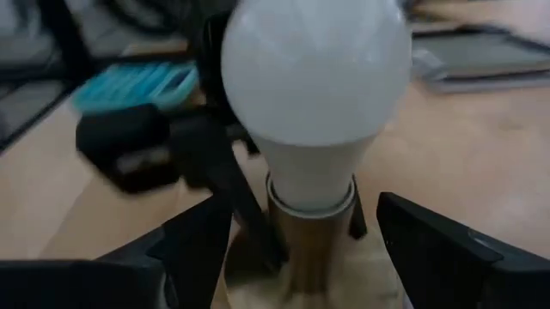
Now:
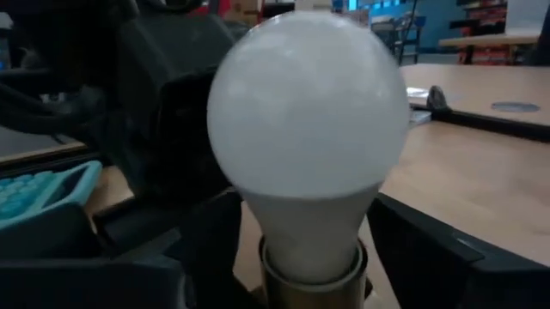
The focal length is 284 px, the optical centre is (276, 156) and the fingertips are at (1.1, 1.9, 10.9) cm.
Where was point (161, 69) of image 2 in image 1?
[211, 0]
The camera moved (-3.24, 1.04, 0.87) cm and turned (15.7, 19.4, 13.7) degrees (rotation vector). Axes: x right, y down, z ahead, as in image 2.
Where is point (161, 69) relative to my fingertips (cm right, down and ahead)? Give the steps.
Same point in image 1: (211, 0)
Lens distortion: small
Without the rotation = (211, 0) rotated by (-15.7, -19.4, -13.7) degrees = (80, 105)
Shift in x = 80 − 161 = -81 px
Pixels from centre = 80 − 276 = -196 px
Depth = (focal length × move right − pixels from centre × move ahead) / shift = (284 × (-3.24) − (-196) × 0.87) / (-81) = (-920.16 − (-170.52)) / (-81) = -749.64 / (-81) = 9.3 cm
Right of the camera = (x − centre x) × depth / focal length = (161 − 276) × 9.3 / 284 = -3.8 cm
Down from the camera = (y − centre y) × depth / focal length = (69 − 156) × 9.3 / 284 = -2.8 cm
Offset = (right, down, depth) − fingertips = (-3.8, -2.8, 9.3) − (1.1, 1.9, 10.9) = (-4.9, -4.7, -1.6) cm
Between the fingers? no
